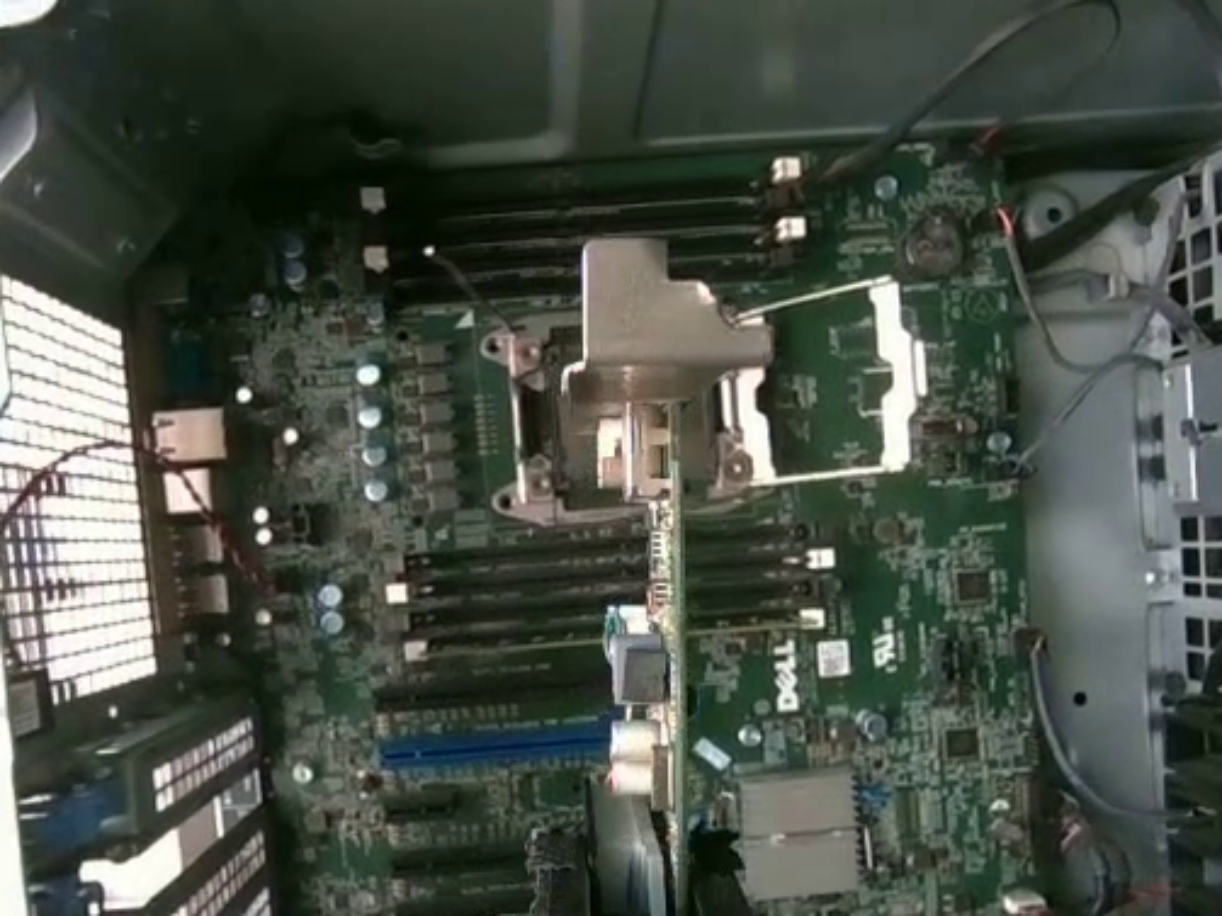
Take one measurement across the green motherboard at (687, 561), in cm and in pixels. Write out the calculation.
Actual size ≈ 27.6 cm
Edges: (258, 583), (1020, 544)
Size in pixels = √((1020 − 258)² + (583 − 544)²) = 763 px
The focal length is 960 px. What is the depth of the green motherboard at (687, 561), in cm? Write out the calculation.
Distance = focal length × actual size / size in pixels = 960 × 27.6 / 763 = 34.7 cm
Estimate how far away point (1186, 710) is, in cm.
29.8
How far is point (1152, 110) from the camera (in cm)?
33.4
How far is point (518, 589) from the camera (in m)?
0.347
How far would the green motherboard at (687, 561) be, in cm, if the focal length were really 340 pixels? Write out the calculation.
Distance = focal length × actual size / size in pixels = 340 × 27.6 / 763 = 12.3 cm
